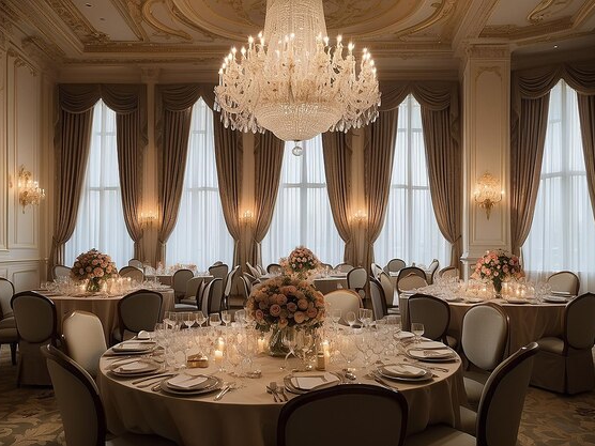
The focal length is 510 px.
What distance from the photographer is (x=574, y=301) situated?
463 centimetres

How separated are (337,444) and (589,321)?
379 centimetres

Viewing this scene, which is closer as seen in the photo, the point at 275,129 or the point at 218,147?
the point at 275,129

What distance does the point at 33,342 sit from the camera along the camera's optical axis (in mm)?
5075

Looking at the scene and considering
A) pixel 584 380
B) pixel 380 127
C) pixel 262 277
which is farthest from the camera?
pixel 380 127

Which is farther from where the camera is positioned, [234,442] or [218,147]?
[218,147]

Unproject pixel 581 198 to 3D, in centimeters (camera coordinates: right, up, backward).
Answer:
(547, 47, -970)

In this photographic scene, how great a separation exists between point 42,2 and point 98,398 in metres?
7.61

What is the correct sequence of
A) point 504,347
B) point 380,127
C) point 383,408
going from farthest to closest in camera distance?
point 380,127 → point 504,347 → point 383,408

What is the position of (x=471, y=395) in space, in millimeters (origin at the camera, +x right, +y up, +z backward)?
(1146, -1135, -3329)

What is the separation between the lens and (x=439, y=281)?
617cm

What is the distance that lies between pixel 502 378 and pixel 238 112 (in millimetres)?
4396

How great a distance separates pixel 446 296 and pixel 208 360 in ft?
11.0

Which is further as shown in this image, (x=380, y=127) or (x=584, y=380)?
(x=380, y=127)

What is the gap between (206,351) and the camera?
3128 mm

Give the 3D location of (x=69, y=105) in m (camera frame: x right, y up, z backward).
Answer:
(-4.83, 2.49, -10.82)

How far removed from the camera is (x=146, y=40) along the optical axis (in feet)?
31.8

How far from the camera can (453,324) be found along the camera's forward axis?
205 inches

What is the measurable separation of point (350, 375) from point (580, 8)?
8.09 m

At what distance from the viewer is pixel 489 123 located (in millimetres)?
9347

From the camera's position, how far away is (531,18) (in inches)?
332

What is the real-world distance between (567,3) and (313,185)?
224 inches

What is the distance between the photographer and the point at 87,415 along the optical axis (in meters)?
2.44
